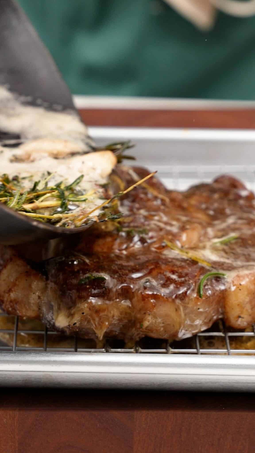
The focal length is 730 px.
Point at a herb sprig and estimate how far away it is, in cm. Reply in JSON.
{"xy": [205, 278], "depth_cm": 49.3}
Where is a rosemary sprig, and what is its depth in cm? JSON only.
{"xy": [111, 199], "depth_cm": 46.2}
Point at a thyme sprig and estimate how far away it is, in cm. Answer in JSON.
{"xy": [186, 253], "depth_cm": 51.6}
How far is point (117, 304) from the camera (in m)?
0.487
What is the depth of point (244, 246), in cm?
53.3
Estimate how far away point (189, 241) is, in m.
0.533
